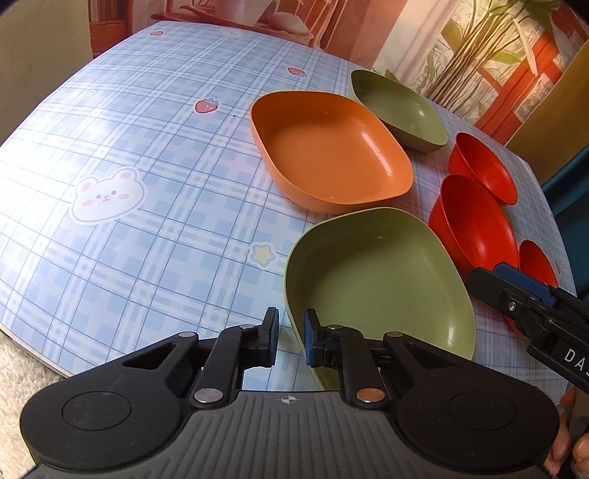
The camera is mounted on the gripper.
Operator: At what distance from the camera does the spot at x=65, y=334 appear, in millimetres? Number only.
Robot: 119
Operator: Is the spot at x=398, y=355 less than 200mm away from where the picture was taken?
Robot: Yes.
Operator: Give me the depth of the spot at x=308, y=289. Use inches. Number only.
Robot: 6.4
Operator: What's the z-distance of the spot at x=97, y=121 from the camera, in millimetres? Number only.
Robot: 198
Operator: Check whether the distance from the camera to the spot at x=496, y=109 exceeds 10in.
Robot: Yes.
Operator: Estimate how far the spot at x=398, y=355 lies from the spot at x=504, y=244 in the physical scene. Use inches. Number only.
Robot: 9.2
